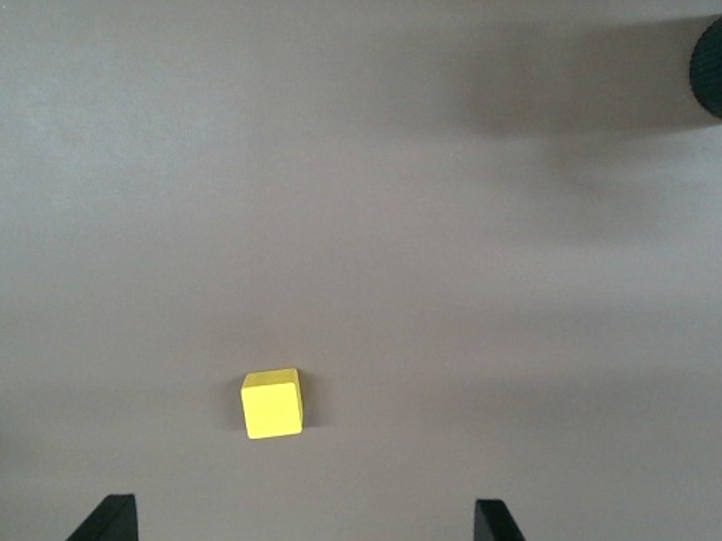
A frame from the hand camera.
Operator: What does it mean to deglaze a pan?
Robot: Loosening browned bits with liquid
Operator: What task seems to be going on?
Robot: A gripper seems to be positioned to pick up a small object from a plain surface.
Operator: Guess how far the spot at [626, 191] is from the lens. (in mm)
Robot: 549 mm.
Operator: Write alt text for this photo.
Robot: A yellow block sits on a plain grey surface, with two dark gripper tips at the bottom edge and a dark rounded object at the upper right.
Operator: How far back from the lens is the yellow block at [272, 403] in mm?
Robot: 510 mm.
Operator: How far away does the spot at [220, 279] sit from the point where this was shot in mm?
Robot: 545 mm.
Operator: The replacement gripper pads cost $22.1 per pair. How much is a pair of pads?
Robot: $22.1
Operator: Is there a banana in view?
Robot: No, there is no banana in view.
